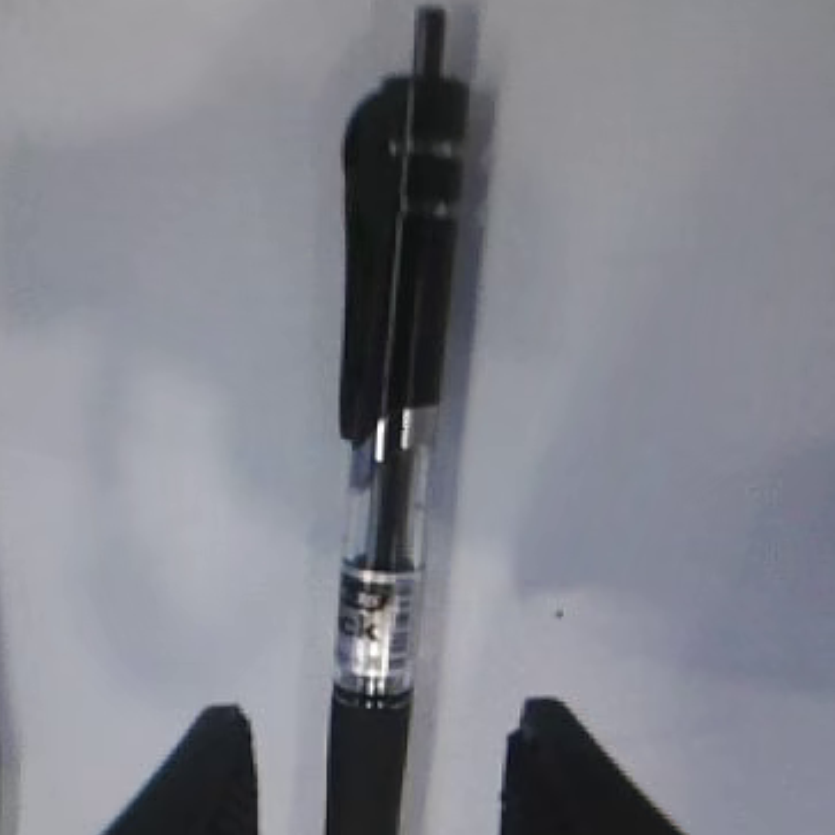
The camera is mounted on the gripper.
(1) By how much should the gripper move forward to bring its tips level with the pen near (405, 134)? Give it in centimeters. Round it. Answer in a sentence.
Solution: The along-axis distance from the fingertips to the pen near (405, 134) works out to 5cm.
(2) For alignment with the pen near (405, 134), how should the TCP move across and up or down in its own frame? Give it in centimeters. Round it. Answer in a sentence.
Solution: The lateral and vertical move bringing the gripper in line with the pen near (405, 134) is 1cm right and 6cm up.
